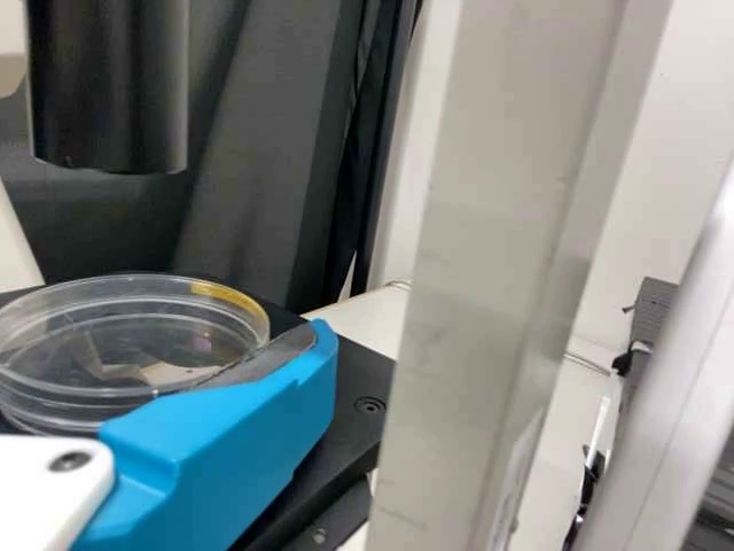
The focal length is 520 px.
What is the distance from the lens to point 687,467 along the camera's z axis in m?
0.130

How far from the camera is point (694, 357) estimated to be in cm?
12.9

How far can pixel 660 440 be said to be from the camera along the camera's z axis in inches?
5.21

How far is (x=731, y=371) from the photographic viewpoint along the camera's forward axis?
0.406ft

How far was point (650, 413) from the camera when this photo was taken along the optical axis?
13.4 cm

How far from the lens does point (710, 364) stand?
0.127 metres
